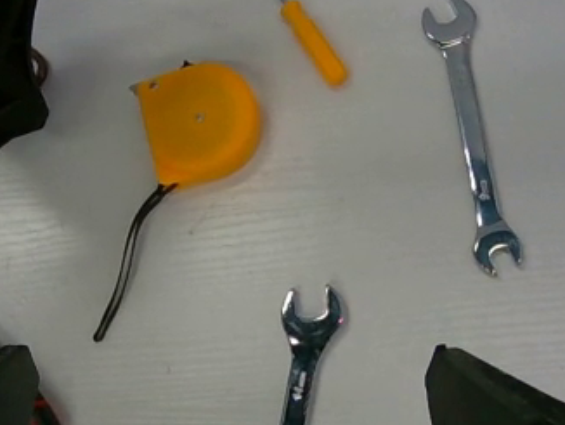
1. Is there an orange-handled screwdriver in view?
yes
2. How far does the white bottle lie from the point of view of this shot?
no white bottle in this image
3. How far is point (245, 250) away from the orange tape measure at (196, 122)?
~6.6 centimeters
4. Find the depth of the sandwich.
not in frame
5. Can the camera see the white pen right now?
no
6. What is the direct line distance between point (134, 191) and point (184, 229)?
~3.5 centimeters
